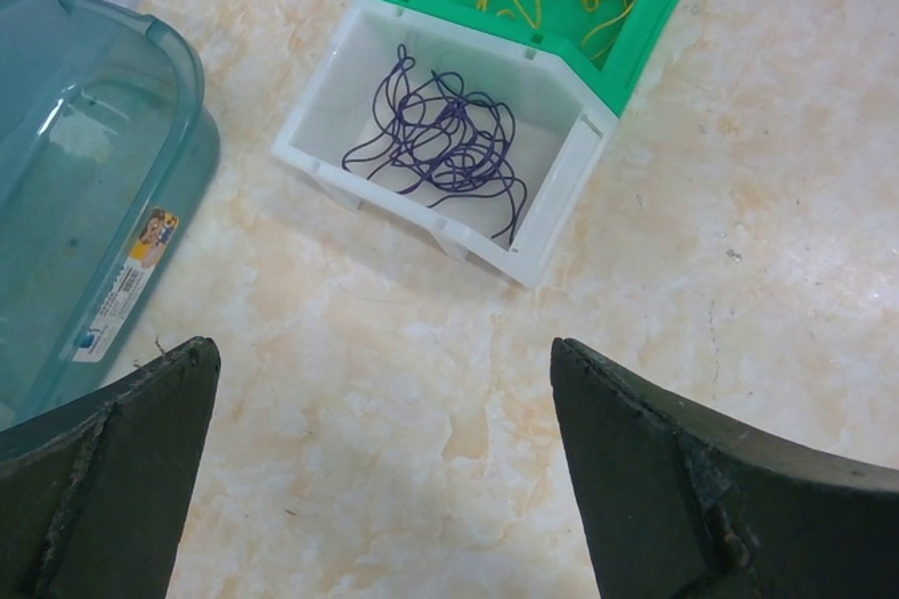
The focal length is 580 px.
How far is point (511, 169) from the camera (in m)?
0.384
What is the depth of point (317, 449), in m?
0.401
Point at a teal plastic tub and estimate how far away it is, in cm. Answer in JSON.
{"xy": [37, 193], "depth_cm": 52.0}
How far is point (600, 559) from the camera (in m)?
0.114
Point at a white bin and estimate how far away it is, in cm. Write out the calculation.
Pixel: (565, 121)
Endpoints: (319, 65), (579, 195)
Apparent size = √((579 - 319)² + (195 - 65)²) = 291 px
Actual size ≈ 18.2 cm
Depth = focal length × actual size / apparent size = 580 × 18.2 / 291 = 36.3 cm
